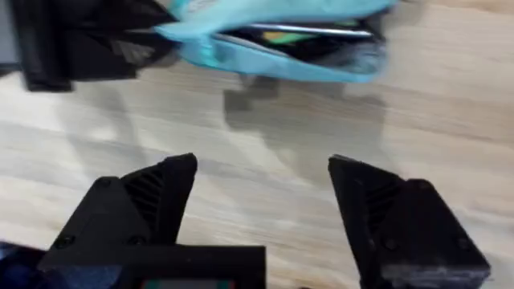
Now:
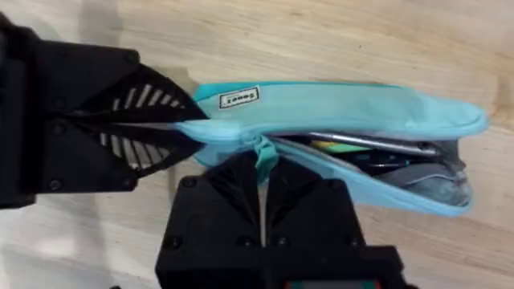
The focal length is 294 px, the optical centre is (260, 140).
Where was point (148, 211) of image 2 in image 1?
[159, 103]
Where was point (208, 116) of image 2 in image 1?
[178, 19]
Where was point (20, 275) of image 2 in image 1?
[85, 154]
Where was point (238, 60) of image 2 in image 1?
out of view
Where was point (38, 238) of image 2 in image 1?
[89, 129]
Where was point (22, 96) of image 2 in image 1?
[44, 16]
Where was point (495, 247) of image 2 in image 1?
[437, 112]
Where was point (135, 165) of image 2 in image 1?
[131, 60]
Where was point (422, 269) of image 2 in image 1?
[374, 133]
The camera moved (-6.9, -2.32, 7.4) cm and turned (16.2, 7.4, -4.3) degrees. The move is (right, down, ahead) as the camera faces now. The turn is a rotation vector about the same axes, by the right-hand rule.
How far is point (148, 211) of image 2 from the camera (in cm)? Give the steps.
In image 1: (159, 103)
Lens distortion: small
With the camera's turn undone = (159, 103) rotated by (-16.2, -7.4, 4.3) degrees = (114, 178)
Disparity in x = 114 − 148 = -34 px
Pixels from centre = 114 − 260 = -146 px
Depth = (focal length × move right − pixels from centre × move ahead) ÷ disparity = (294 × (-6.9) − (-146) × 7.4) ÷ (-34) = (-2028.6 − (-1080.4)) ÷ (-34) = -948.2 ÷ (-34) = 27.9 cm
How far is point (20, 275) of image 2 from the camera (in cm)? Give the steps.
In image 1: (85, 154)
Lens distortion: small
With the camera's turn undone = (85, 154) rotated by (-16.2, -7.4, 4.3) degrees = (14, 229)
Disparity in y = 229 − 275 = -46 px
Pixels from centre = 229 − 140 = 89 px
Depth = (focal length × move down − pixels from centre × move ahead) ÷ disparity = (294 × (-2.32) − 89 × 7.4) ÷ (-46) = (-682.08 − 658.6) ÷ (-46) = -1340.68 ÷ (-46) = 29.1 cm
